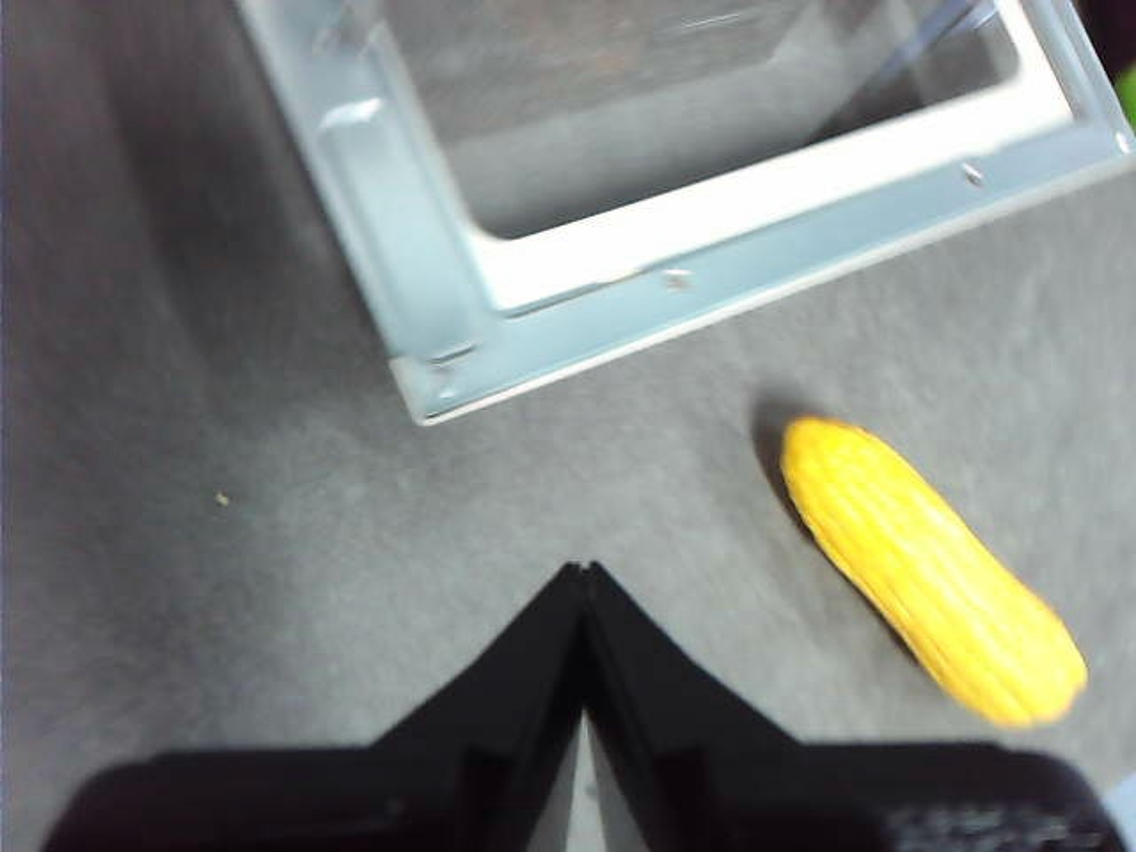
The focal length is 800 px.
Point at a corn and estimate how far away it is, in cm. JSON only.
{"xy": [930, 570], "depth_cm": 26.4}
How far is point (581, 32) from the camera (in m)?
0.286
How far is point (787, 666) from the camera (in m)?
0.284
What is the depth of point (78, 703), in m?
0.213
